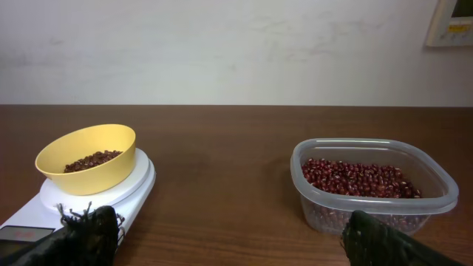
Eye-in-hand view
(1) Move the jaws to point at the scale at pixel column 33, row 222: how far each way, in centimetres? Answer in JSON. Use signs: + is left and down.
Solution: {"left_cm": 24.5, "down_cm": 14.8}
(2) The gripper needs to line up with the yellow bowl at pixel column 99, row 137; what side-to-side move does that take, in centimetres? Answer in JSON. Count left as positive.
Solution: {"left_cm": 21.1}
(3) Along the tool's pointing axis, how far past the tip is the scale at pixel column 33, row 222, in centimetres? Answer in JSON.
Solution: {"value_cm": 14.3}
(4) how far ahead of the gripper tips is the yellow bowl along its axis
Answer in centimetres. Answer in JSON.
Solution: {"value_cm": 25.9}
